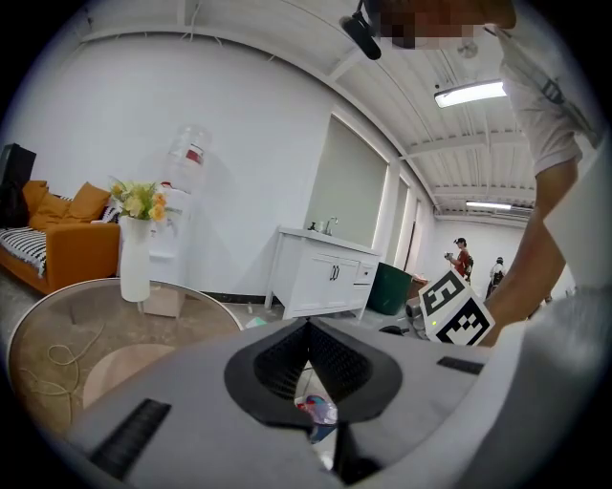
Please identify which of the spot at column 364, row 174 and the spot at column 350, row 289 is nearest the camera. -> The spot at column 350, row 289 sits closer.
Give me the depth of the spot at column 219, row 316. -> The camera is 0.41 m from the spot at column 219, row 316.
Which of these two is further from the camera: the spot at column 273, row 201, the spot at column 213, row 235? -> The farther one is the spot at column 273, row 201.
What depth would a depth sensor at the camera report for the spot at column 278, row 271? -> Roughly 1.28 m from the viewpoint.
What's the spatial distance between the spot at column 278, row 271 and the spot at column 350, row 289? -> It comes to 0.69 m.
